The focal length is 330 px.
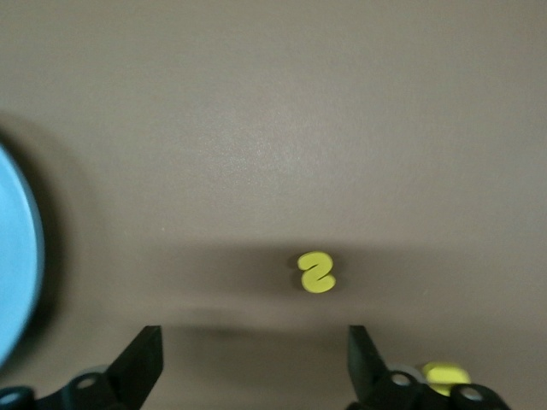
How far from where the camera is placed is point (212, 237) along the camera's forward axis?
21.0 centimetres

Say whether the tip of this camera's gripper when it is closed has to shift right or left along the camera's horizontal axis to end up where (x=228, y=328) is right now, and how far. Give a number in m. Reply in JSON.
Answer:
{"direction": "left", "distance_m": 0.020}

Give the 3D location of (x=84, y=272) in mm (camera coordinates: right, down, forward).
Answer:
(-124, 42, 213)

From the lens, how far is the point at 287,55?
0.678 feet

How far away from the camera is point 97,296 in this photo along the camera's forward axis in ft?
0.699

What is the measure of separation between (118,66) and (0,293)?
0.161 meters

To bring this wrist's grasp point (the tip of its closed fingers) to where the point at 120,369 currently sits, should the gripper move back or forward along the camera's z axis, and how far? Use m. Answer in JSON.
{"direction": "back", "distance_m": 0.049}

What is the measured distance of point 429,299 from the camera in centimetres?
20.6

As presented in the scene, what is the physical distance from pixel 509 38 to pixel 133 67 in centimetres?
23.4

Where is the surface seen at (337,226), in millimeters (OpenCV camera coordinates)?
(38, 11, 207)

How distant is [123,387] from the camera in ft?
0.375

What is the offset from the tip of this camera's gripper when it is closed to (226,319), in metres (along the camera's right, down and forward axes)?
(-0.021, 0.009, 0.047)

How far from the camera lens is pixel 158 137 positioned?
21.1 centimetres

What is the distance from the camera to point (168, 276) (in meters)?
0.212

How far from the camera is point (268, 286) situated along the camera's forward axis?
0.688 ft

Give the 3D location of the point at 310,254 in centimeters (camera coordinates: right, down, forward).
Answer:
(2.1, 2.8, 20.2)

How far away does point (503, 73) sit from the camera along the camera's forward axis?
0.201m

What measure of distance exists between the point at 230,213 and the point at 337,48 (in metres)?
0.123

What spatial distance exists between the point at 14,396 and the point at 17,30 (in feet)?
0.739

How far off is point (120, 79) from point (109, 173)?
0.199 ft

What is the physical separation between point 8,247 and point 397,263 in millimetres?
243

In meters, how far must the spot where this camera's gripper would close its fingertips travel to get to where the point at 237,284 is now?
0.050
